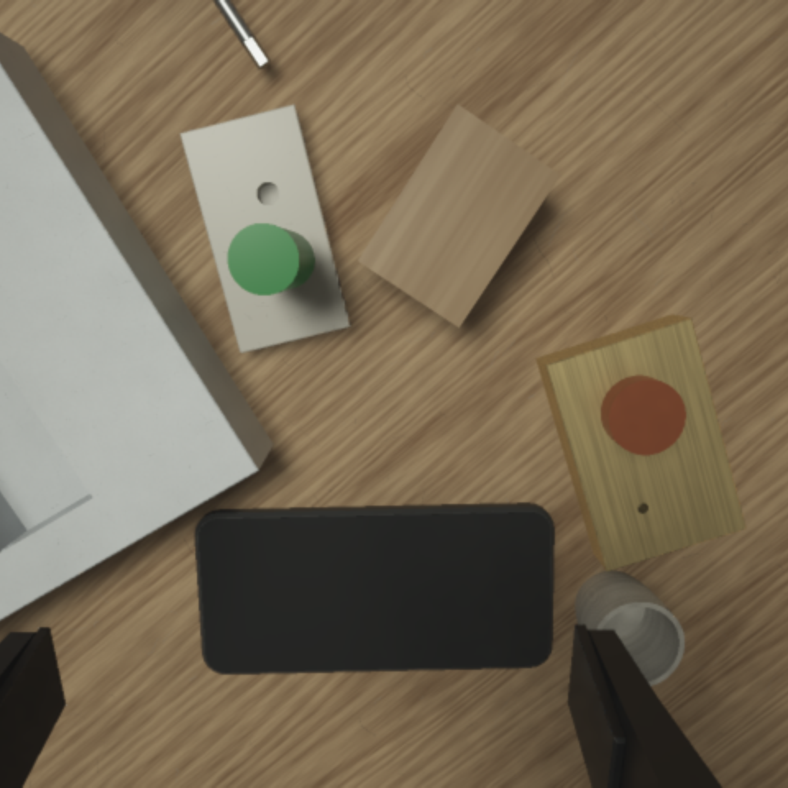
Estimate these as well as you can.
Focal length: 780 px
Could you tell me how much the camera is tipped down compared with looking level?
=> 80 deg.
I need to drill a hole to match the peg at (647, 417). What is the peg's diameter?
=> 3 cm.
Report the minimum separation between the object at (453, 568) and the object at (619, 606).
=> 1 cm.
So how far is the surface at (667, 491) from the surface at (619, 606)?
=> 5 cm.
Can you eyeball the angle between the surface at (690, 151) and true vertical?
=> 90 deg.
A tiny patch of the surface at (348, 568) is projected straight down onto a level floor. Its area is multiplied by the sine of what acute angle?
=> 90 deg.
